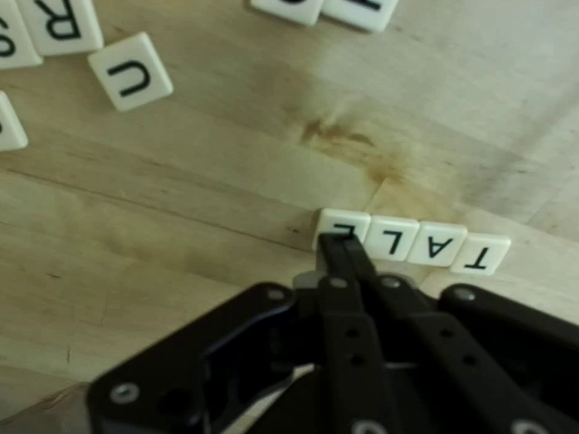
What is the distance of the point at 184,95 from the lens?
13.7cm

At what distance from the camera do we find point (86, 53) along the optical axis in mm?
127

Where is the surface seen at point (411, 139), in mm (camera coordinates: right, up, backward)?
(40, 26, -152)

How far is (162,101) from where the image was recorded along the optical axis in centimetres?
13.8

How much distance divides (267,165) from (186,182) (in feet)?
0.096

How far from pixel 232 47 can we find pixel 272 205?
0.058 m

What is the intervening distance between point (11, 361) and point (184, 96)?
167mm

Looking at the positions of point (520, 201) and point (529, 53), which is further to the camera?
point (520, 201)

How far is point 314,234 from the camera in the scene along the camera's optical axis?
0.568 ft

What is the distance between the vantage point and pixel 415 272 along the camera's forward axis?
189 millimetres

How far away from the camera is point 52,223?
163 millimetres

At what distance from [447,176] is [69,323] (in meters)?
0.171

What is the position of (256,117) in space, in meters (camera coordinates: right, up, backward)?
(-0.011, 0.032, -0.143)

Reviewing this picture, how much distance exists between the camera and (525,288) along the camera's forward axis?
199 millimetres

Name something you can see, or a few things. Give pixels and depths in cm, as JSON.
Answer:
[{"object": "letter tiles", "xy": [426, 243], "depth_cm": 17.6}]

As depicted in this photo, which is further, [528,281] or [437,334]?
[528,281]

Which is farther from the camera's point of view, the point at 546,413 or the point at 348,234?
the point at 348,234

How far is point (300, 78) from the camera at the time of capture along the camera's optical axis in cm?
13.7
